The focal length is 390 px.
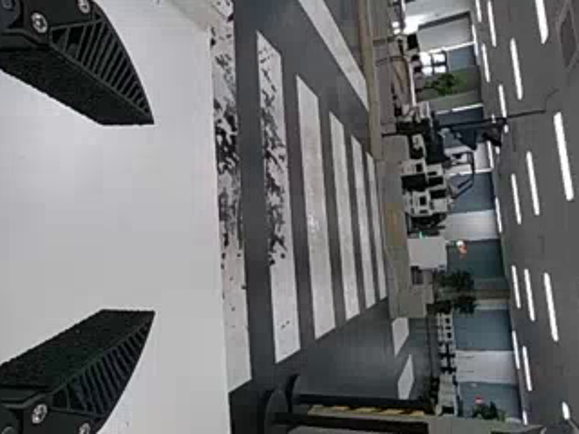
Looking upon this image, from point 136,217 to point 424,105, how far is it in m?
9.67

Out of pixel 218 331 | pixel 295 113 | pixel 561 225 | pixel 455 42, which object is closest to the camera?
pixel 218 331

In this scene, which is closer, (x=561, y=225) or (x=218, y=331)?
(x=218, y=331)

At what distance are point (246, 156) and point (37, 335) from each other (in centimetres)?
211.2

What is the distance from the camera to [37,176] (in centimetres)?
39.0

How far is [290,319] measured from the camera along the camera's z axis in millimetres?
2765

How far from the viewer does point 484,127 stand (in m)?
5.98

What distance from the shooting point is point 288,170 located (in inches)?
118.42

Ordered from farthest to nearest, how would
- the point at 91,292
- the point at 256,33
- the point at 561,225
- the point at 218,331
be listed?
the point at 561,225 → the point at 256,33 → the point at 218,331 → the point at 91,292

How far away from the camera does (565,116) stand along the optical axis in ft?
17.36

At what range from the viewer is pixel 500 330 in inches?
524.50

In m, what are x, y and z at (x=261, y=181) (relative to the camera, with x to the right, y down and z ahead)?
(-0.182, -0.230, 2.570)

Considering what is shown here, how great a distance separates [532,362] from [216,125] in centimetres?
1077.2

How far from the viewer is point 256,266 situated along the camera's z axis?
2.38m

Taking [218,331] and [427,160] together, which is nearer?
[218,331]

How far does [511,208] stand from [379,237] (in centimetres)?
650.4

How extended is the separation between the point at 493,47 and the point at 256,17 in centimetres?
975.5

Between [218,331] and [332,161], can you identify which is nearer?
[218,331]

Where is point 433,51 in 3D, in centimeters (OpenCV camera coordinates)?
(492.7, -567.6, 1336.4)

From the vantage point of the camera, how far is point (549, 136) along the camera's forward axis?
6.20 m

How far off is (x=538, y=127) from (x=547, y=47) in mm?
1514

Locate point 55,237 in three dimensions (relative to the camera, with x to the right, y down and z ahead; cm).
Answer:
(-24.0, 2.1, 40.0)

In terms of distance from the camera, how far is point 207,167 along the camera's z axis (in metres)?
0.67
